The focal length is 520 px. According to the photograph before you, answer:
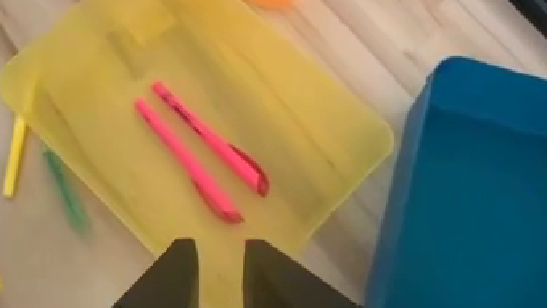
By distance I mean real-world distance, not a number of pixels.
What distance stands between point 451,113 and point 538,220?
0.358 ft

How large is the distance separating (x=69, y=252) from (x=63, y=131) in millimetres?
106

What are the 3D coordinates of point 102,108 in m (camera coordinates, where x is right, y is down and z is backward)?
(-0.151, -0.040, -0.444)

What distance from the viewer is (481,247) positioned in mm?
454

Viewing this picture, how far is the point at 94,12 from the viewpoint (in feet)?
1.377

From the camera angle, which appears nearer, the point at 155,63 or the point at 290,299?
the point at 290,299

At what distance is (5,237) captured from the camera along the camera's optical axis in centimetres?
40.2

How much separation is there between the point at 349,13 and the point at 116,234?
288 mm

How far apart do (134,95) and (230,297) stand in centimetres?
19.2

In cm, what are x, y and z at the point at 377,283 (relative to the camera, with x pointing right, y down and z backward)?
(7.5, 9.6, -40.6)

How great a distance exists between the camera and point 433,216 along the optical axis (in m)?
0.456

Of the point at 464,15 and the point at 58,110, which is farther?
the point at 464,15

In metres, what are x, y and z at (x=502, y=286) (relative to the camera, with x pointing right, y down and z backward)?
(0.177, 0.105, -0.448)

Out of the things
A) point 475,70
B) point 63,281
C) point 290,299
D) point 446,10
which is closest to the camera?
point 290,299

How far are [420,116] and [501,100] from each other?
0.084 meters

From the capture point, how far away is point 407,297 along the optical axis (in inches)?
17.04

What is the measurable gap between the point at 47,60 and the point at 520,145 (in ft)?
1.324

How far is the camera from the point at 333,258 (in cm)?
43.3

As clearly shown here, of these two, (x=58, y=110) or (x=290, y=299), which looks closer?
(x=290, y=299)

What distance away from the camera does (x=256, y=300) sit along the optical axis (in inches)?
3.60

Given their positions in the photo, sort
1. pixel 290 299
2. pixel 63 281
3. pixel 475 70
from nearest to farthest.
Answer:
pixel 290 299 → pixel 63 281 → pixel 475 70

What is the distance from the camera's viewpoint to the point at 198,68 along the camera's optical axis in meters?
0.465

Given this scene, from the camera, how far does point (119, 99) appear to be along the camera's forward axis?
0.449 metres
